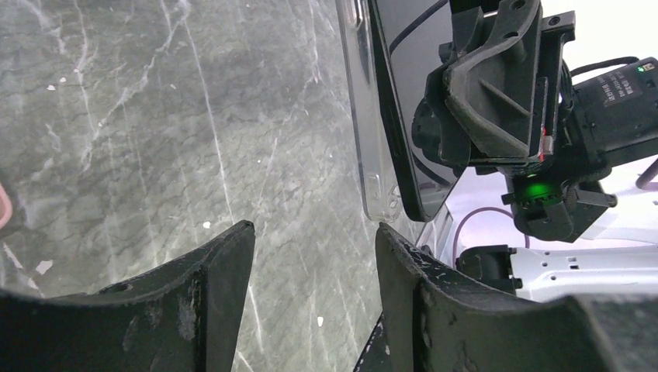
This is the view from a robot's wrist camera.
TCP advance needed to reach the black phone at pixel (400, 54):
3.3 centimetres
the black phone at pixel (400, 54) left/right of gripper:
right
